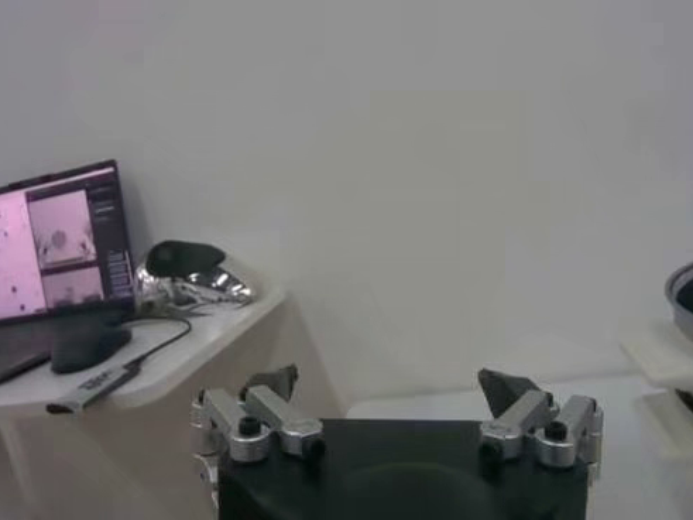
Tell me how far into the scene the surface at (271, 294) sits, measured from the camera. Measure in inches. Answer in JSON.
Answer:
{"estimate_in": 29}
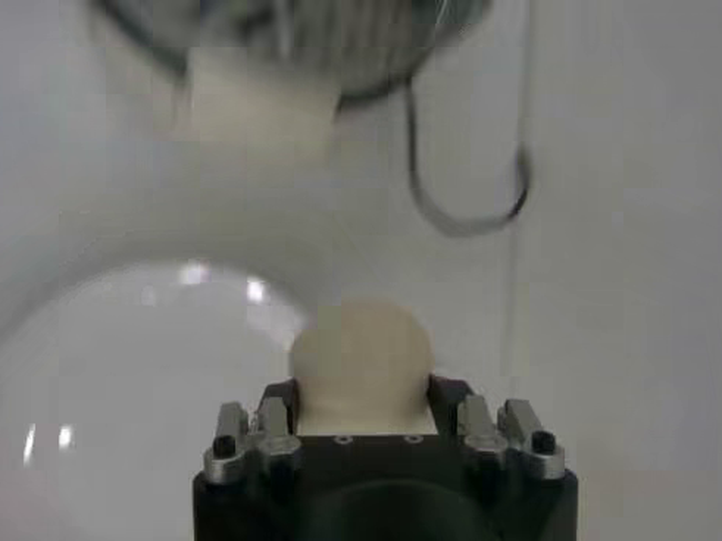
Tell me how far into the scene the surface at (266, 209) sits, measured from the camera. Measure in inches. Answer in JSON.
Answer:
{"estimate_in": 19}
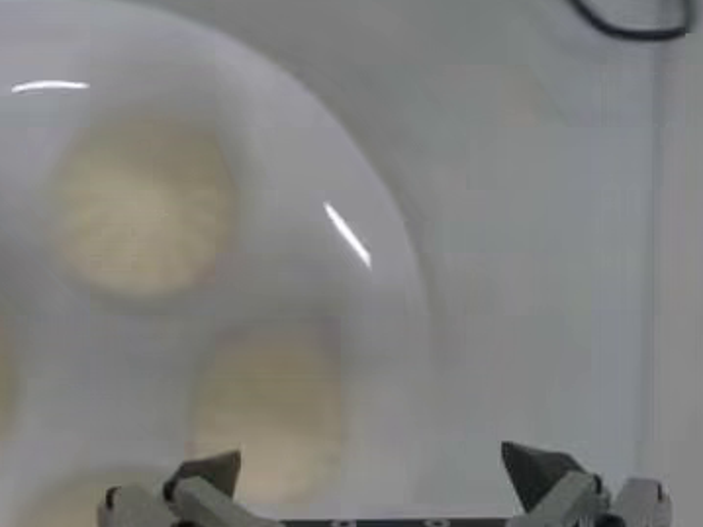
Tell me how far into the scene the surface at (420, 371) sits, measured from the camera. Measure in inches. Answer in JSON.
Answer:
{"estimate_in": 14}
